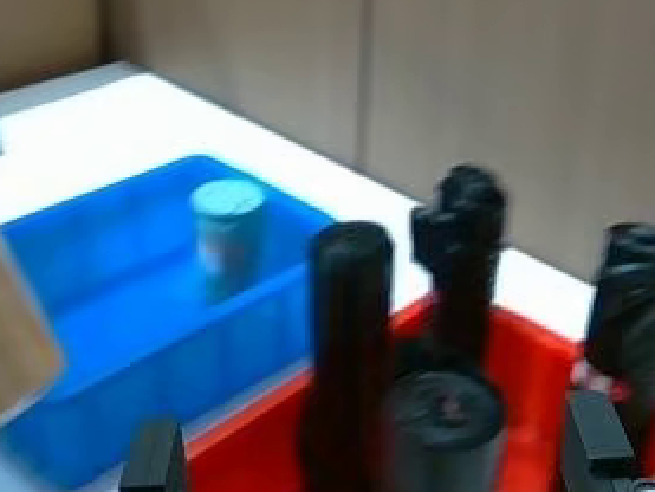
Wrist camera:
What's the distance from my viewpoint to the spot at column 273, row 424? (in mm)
Close to 480mm.

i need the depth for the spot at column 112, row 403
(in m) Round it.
The depth is 0.50m.

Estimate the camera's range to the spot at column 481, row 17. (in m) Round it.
0.68m.

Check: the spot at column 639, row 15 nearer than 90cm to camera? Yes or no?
Yes

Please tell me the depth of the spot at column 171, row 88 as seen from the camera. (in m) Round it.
It's roughly 0.99m from the lens.

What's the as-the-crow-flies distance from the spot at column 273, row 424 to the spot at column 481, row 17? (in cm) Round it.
Roughly 36cm.

